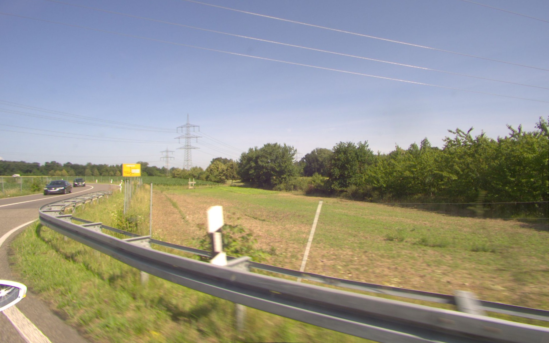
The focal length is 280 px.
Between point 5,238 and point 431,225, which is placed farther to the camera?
point 431,225

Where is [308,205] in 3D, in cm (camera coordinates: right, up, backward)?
(313, -254, -2580)

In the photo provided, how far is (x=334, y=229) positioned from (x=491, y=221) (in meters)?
9.97

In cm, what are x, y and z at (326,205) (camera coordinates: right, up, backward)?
(464, -250, -2518)

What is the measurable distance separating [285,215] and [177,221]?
6594mm

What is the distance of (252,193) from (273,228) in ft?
103

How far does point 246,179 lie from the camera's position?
64.6 meters

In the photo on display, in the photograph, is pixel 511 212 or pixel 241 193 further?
pixel 241 193

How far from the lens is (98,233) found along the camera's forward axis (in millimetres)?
5325

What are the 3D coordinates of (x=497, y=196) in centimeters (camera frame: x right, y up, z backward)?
(1384, -120, -1749)

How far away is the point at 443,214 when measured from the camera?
1849cm

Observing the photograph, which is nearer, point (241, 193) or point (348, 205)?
point (348, 205)

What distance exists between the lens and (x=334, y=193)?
1513 inches

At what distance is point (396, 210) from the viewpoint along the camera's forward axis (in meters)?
21.2

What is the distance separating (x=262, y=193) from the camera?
44.0 meters

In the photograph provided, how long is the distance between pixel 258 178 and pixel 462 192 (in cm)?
4389

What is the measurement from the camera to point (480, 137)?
20573 millimetres

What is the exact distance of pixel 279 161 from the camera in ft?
183

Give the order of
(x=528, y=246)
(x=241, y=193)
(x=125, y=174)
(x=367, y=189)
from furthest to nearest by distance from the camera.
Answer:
(x=125, y=174), (x=241, y=193), (x=367, y=189), (x=528, y=246)

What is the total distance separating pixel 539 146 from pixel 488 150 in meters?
5.15

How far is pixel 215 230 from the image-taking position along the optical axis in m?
13.5

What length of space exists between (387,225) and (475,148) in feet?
48.7

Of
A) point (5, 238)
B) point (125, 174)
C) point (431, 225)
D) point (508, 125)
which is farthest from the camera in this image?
point (125, 174)
